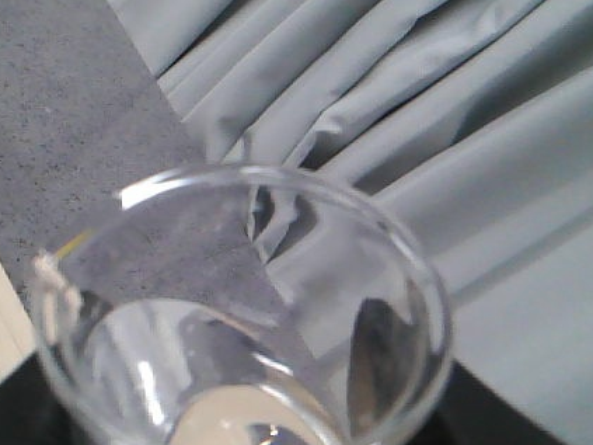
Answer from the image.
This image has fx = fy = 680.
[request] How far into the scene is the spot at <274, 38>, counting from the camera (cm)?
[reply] about 65.2 cm
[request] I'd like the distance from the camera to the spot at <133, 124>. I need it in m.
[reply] about 0.637 m
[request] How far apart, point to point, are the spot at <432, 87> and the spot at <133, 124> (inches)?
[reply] about 10.9 in
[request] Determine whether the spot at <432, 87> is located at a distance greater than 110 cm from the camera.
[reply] nope
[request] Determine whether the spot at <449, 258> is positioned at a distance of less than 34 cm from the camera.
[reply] nope
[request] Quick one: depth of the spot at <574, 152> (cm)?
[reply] about 59.8 cm
